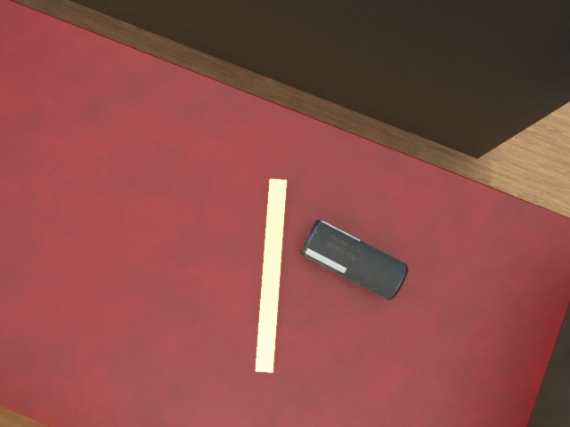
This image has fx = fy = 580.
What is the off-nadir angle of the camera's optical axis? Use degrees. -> 6°.
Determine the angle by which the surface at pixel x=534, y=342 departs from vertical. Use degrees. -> 90°.
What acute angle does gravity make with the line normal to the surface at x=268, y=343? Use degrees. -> 0°.
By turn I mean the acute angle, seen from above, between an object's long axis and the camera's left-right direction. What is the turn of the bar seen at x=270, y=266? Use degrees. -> 86°.
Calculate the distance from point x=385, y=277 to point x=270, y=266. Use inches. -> 6 inches.
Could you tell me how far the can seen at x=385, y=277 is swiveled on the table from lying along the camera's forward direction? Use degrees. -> 62°.
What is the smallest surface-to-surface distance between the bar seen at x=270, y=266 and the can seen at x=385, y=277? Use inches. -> 1 inch.
